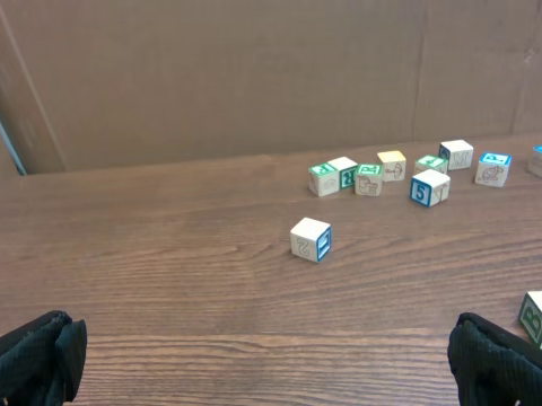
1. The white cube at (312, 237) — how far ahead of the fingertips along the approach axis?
23.3cm.
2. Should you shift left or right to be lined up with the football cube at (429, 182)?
Right.
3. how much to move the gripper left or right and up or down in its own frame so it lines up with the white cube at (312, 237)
5.6cm right and 11.2cm down.
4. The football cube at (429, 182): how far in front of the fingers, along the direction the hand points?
31.0cm.
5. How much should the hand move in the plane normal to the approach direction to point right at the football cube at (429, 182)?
19.7cm right and 8.7cm down.
